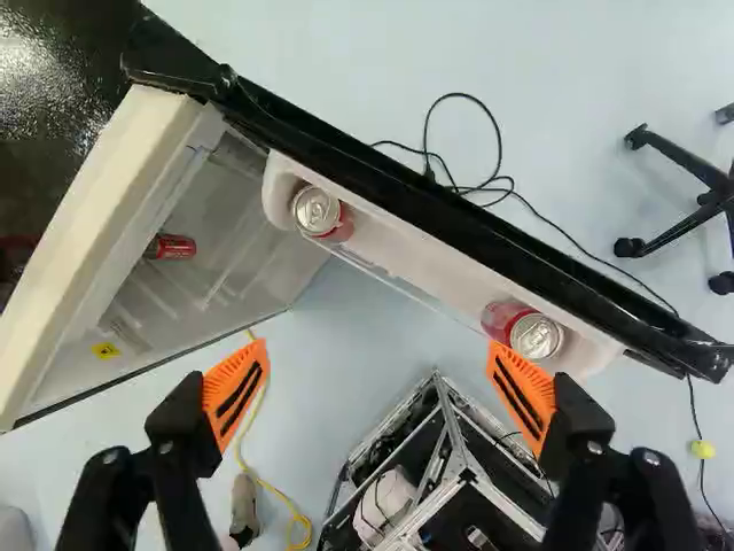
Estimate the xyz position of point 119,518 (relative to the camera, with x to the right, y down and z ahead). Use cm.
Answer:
(-8.9, 7.9, 9.0)

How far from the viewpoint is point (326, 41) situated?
0.983 meters

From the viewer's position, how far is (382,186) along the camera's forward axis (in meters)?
0.216

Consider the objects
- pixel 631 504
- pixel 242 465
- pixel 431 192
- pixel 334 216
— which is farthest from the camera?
pixel 242 465

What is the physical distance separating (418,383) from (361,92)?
1092 millimetres

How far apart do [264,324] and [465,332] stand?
2.526 feet

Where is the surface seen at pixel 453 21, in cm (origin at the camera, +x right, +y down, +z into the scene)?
(26.8, -93.5, 93.6)

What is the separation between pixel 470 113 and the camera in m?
0.957

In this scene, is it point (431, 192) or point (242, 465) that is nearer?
point (431, 192)

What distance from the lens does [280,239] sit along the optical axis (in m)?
0.776

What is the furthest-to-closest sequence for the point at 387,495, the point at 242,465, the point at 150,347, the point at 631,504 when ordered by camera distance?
the point at 242,465, the point at 387,495, the point at 150,347, the point at 631,504

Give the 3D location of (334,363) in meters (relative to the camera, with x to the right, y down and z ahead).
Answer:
(-0.166, 0.293, 1.061)

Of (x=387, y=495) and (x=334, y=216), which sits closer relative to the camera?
(x=334, y=216)

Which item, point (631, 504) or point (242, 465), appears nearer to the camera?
point (631, 504)

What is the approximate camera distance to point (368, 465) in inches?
38.00

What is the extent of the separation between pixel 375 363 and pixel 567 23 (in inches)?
54.39

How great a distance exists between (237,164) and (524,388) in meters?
0.613

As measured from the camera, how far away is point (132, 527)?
0.095 metres

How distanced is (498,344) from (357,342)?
2.994ft

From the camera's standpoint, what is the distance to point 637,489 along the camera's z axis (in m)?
0.095

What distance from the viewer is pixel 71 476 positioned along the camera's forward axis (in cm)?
120.5

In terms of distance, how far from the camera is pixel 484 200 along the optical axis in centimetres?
98.1

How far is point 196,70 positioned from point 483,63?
42.70 inches
